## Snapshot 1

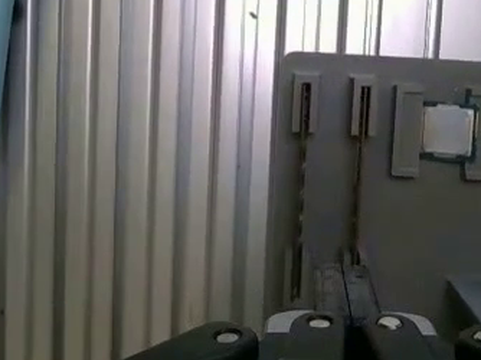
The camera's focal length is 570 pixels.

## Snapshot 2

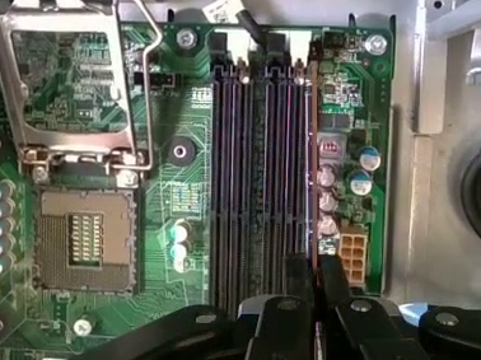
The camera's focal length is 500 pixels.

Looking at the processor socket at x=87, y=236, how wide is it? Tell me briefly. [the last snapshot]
Maybe 40 millimetres.
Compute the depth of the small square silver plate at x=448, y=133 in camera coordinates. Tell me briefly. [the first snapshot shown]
I'd estimate 359 millimetres.
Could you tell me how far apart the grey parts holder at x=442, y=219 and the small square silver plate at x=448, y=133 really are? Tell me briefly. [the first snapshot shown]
Looks like 58 millimetres.
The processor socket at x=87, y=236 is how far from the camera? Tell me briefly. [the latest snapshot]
Roughly 199 millimetres.
